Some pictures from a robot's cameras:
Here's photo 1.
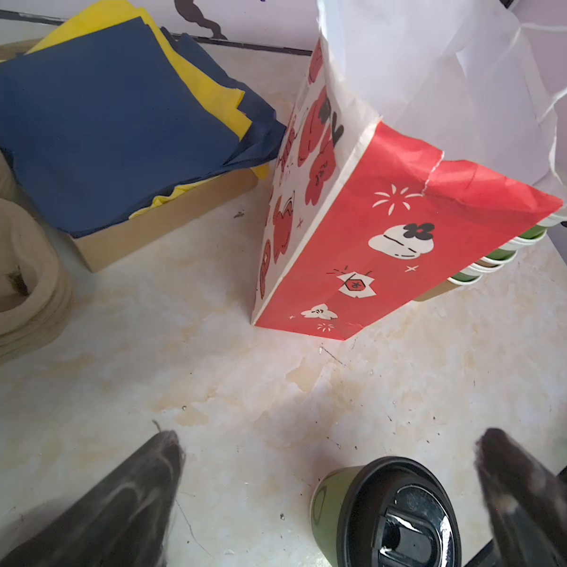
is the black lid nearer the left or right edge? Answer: right
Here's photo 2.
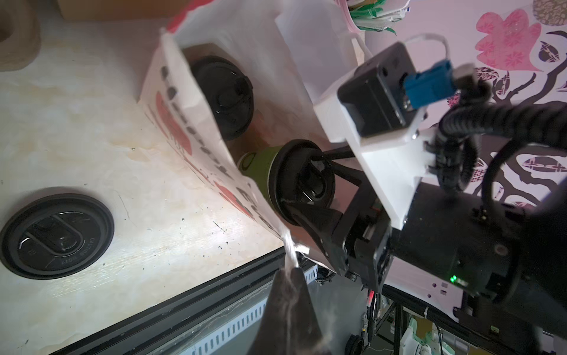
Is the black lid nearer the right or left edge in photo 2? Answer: left
